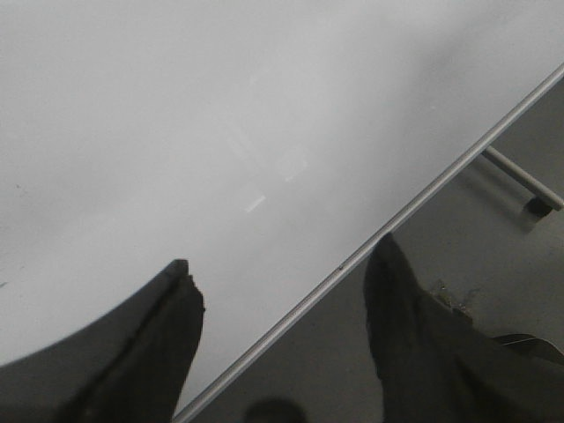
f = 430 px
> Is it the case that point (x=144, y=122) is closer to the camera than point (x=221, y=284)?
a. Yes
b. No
a. Yes
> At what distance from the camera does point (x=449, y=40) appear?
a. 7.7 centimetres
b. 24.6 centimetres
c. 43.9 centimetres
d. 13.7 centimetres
c. 43.9 centimetres
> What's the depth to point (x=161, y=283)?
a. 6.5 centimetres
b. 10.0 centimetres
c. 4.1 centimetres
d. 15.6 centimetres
b. 10.0 centimetres
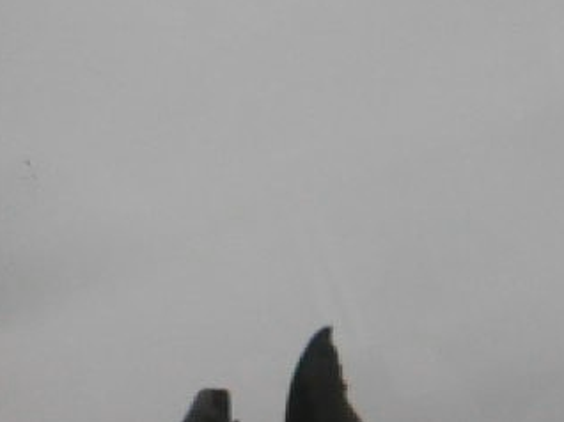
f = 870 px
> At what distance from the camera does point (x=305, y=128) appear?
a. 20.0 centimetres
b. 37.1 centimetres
b. 37.1 centimetres
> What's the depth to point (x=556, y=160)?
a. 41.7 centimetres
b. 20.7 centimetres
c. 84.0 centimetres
a. 41.7 centimetres
